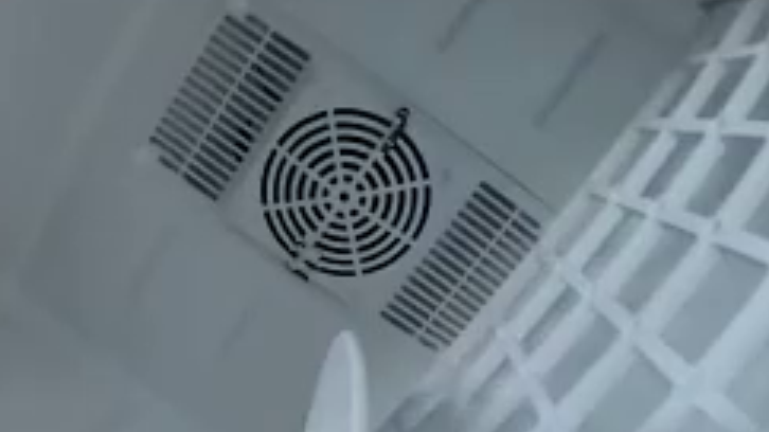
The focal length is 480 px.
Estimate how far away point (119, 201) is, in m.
0.238
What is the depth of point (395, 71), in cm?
21.9
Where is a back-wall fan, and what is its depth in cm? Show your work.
Pixel: (344, 195)
Opposite edges: (258, 193), (430, 193)
Apparent size = 430 - 258 = 172 px
True size ≈ 8.3 cm
Depth = focal length × true size / apparent size = 480 × 8.3 / 172 = 23.2 cm
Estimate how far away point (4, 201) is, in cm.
20.8
